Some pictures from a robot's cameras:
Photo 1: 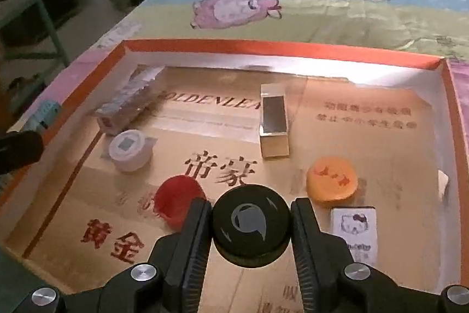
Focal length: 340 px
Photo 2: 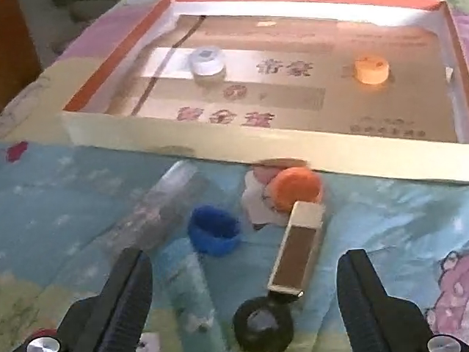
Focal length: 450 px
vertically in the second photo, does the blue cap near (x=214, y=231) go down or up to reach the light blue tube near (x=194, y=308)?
down
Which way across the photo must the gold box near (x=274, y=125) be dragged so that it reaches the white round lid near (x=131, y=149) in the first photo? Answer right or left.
left
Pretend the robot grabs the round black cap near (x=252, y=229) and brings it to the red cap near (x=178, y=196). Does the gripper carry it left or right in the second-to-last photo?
left
